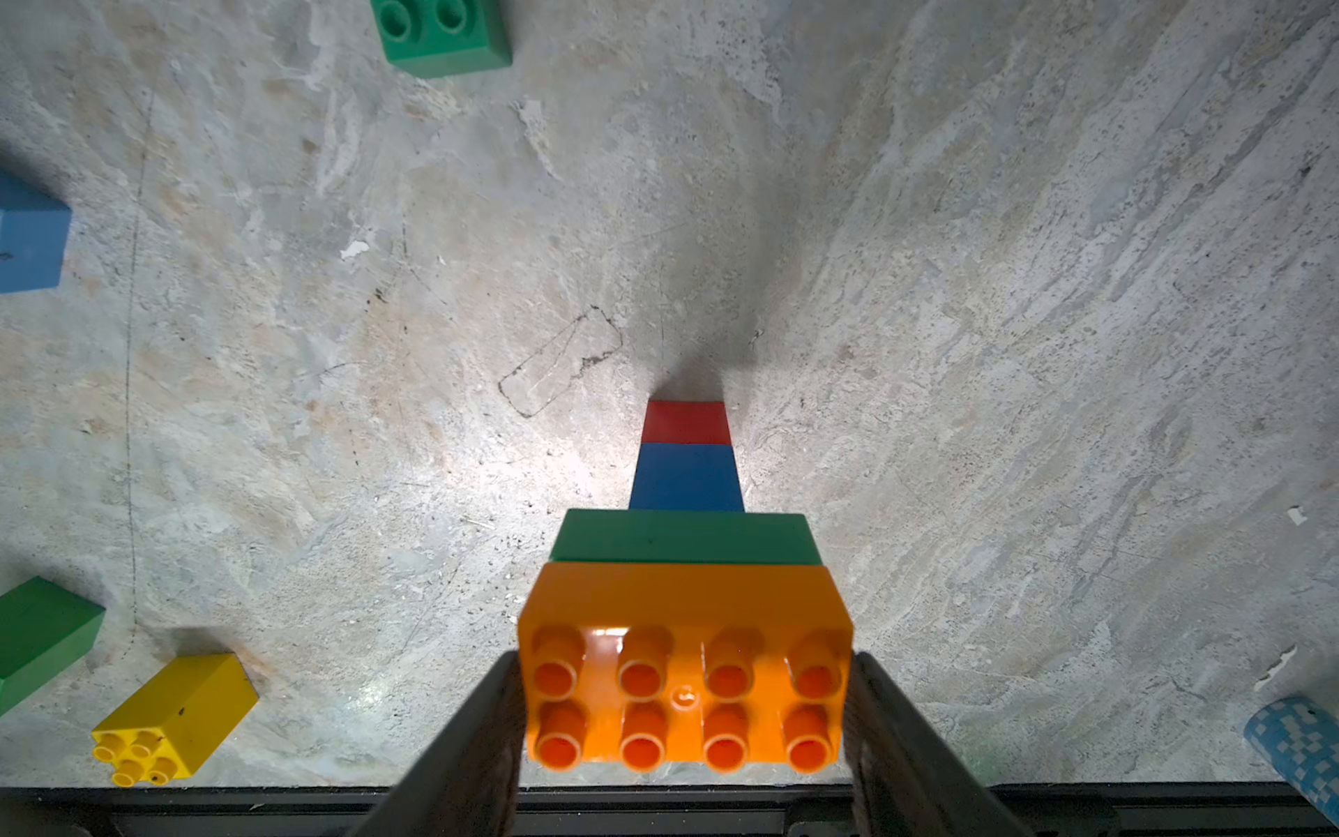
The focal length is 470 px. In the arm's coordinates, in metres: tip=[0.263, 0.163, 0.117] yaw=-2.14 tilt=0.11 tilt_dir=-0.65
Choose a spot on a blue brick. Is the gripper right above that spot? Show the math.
Blue brick: at (685, 478)
Where the gripper would land: (684, 681)
Offset right in the image ≈ 0.001 m
Offset up in the image ≈ 0.009 m
Image right, in the arm's axes = (cos(yaw), sin(yaw)) = (cos(-2.14), sin(-2.14)) = (-0.539, -0.842)
Image up, in the arm's axes = (-sin(yaw), cos(yaw)) = (0.842, -0.539)
Move = offset right × image right + offset up × image up = 0.001 × (-0.539, -0.842) + 0.009 × (0.842, -0.539) = (0.007, -0.006) m
Goal = tip + move = (0.263, 0.163) + (0.007, -0.006) = (0.270, 0.157) m
Length of the move = √(0.007² + (-0.006)²) = 0.009 m
Lined up (within 0.02 m)? 0.009 < 0.02, so yes
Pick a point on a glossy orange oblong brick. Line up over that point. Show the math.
Glossy orange oblong brick: at (704, 655)
Where the gripper would land: (684, 681)
Offset right in the image ≈ 0.003 m
Offset up in the image ≈ 0.010 m
Image right, in the arm's axes = (cos(yaw), sin(yaw)) = (cos(-2.14), sin(-2.14)) = (-0.539, -0.842)
Image up, in the arm's axes = (-sin(yaw), cos(yaw)) = (0.842, -0.539)
Move = offset right × image right + offset up × image up = 0.003 × (-0.539, -0.842) + 0.010 × (0.842, -0.539) = (0.007, -0.008) m
Goal = tip + move = (0.263, 0.163) + (0.007, -0.008) = (0.270, 0.155) m
Length of the move = √(0.007² + (-0.008)²) = 0.011 m
Lined up already (within 0.02 m)? 0.011 < 0.02, so yes
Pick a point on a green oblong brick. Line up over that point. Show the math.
Green oblong brick: at (621, 536)
Where the gripper would land: (684, 681)
Offset right in the image ≈ -0.015 m
Offset up in the image ≈ 0.018 m
Image right, in the arm's axes = (cos(yaw), sin(yaw)) = (cos(-2.14), sin(-2.14)) = (-0.539, -0.842)
Image up, in the arm's axes = (-sin(yaw), cos(yaw)) = (0.842, -0.539)
Move = offset right × image right + offset up × image up = -0.015 × (-0.539, -0.842) + 0.018 × (0.842, -0.539) = (0.023, 0.003) m
Goal = tip + move = (0.263, 0.163) + (0.023, 0.003) = (0.286, 0.166) m
Length of the move = √(0.023² + 0.003²) = 0.023 m
Lined up already (within 0.02 m)? 0.023 ≥ 0.02, so no
